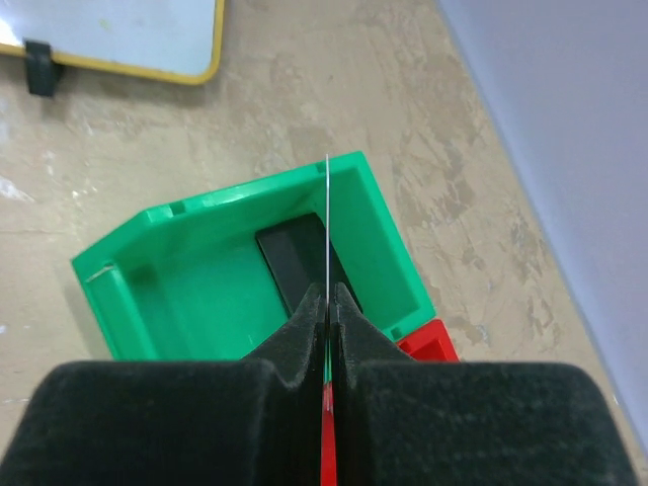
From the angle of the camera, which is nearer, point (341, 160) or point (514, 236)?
point (341, 160)

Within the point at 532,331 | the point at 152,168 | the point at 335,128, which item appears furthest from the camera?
the point at 532,331

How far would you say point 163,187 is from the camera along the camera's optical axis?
282mm

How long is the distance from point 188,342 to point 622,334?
0.45 meters

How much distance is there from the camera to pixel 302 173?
24.0 cm

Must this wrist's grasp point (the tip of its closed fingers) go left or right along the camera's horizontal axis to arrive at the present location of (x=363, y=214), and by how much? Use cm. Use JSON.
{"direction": "right", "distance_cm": 2.3}

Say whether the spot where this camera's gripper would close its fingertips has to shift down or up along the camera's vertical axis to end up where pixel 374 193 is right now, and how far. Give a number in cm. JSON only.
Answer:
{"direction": "up", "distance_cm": 5.1}

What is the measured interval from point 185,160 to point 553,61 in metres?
0.38

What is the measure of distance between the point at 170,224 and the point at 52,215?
0.10 m

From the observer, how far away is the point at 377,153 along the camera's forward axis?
372 millimetres

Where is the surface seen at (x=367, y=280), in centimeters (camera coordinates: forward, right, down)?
(28.9, 2.6, 2.4)

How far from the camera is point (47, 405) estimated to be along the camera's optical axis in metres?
0.03

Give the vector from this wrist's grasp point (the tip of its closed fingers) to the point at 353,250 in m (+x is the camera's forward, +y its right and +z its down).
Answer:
(0.141, 0.018, -0.014)

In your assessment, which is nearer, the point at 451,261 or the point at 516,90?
the point at 451,261

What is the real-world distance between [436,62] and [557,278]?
10.85 inches

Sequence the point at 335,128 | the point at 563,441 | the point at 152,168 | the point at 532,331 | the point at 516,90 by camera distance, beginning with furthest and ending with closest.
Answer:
the point at 516,90, the point at 532,331, the point at 335,128, the point at 152,168, the point at 563,441

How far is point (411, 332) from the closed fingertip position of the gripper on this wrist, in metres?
0.12

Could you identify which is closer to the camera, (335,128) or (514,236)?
(335,128)

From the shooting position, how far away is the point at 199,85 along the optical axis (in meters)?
0.31

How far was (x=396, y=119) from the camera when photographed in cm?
39.3

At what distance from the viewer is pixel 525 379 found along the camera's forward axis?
0.03 metres

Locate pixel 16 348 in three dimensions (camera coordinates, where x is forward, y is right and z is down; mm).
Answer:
(224, -179, 57)

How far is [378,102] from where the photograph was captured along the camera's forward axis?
0.39m

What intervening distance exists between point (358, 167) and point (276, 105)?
0.12m

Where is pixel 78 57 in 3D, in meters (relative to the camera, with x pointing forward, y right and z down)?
(0.253, -0.163, -0.123)

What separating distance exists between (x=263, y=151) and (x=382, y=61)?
0.581ft

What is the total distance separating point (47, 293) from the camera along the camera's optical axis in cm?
23.7
